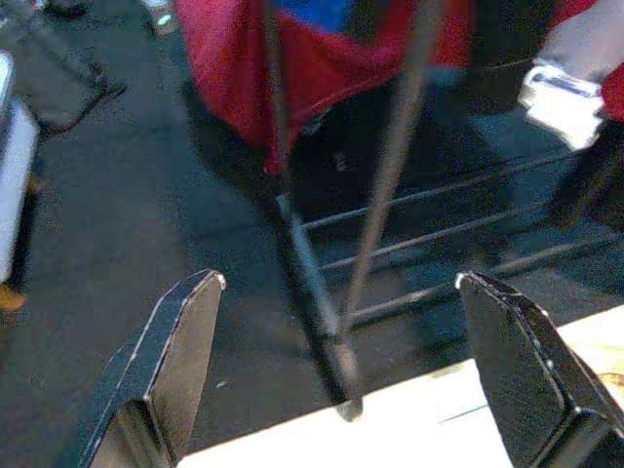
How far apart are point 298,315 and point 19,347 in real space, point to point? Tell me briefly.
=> ~55.8 cm
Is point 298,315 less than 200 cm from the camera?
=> yes
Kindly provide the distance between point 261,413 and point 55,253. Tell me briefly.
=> Approximately 60.8 cm.
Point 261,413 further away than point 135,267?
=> no
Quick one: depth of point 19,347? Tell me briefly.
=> Looks like 78.2 cm.
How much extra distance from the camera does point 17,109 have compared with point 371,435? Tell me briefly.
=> 12.8 cm farther.
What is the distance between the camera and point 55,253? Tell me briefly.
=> 90.8 cm or so.
